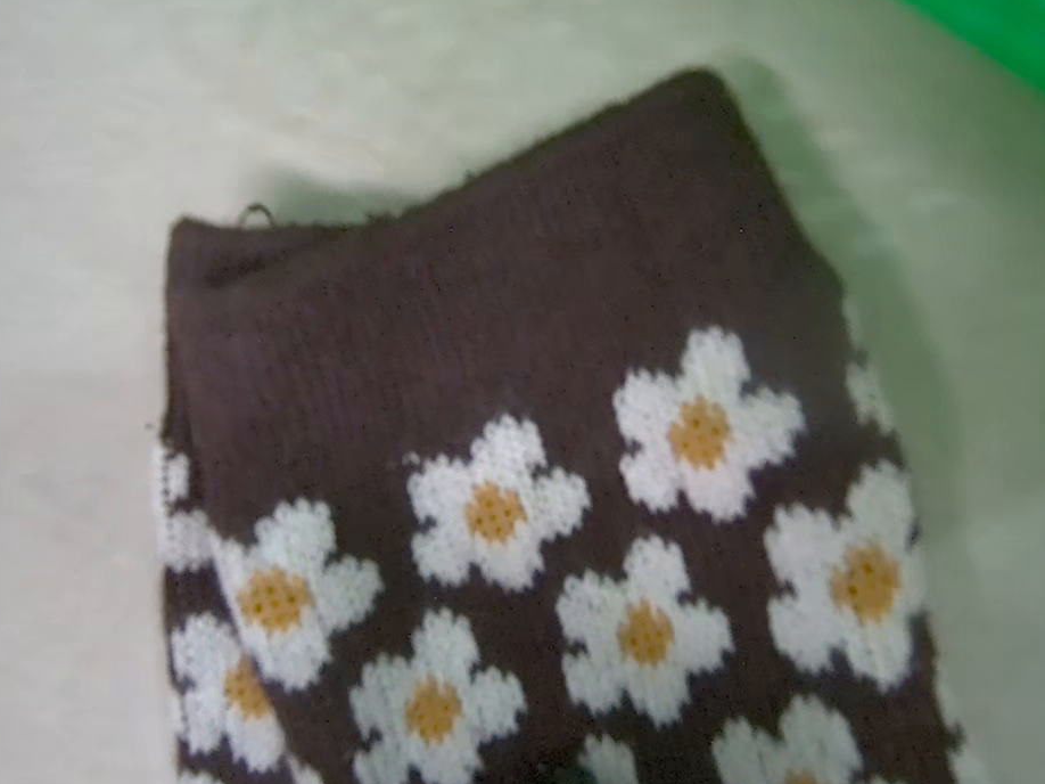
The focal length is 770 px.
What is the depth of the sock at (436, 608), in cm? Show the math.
Physical size ≈ 9.4 cm
Endpoints: (173, 629), (923, 570)
Apparent size = √((923 − 173)² + (629 − 570)²) = 752 px
Depth = focal length × physical size / apparent size = 770 × 9.4 / 752 = 9.6 cm
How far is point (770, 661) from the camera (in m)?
0.090
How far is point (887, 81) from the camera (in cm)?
10.1
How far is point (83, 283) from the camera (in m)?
0.108
